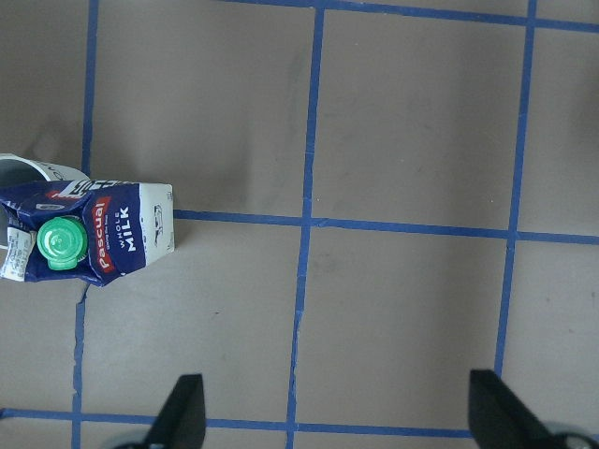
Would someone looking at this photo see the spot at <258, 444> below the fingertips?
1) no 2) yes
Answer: 2
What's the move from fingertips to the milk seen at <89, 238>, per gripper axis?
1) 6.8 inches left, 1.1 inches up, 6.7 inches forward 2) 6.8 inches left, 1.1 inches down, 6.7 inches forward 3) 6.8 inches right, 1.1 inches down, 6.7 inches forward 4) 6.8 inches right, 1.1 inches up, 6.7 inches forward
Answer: 1
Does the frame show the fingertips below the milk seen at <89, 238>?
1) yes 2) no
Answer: 1
